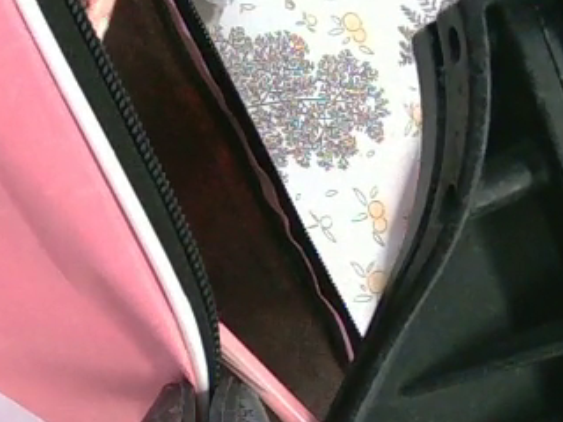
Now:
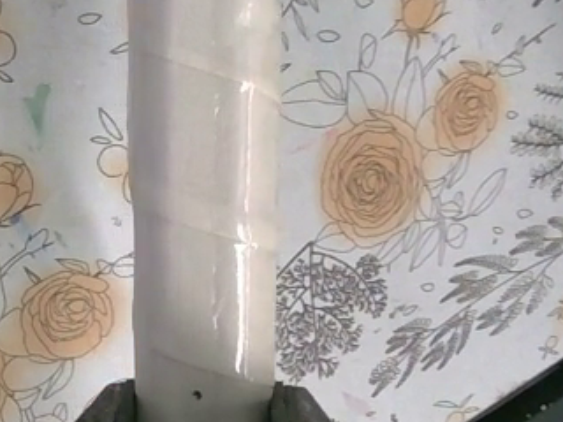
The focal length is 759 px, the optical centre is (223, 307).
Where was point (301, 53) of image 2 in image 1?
hidden
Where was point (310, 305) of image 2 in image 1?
out of view
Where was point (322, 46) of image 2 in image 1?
hidden
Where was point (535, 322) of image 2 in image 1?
out of view
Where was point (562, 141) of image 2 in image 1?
out of view
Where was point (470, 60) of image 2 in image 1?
out of view
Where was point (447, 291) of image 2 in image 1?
out of view
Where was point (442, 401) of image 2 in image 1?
out of view
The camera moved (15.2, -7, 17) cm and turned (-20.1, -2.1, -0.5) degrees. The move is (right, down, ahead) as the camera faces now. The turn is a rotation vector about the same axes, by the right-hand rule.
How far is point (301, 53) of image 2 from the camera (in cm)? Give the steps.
In image 1: hidden, so can't triangulate
Depth by eye ≈ 22.2 cm
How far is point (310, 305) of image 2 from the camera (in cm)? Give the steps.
In image 1: out of view, so can't triangulate
Depth by eye ≈ 24.7 cm
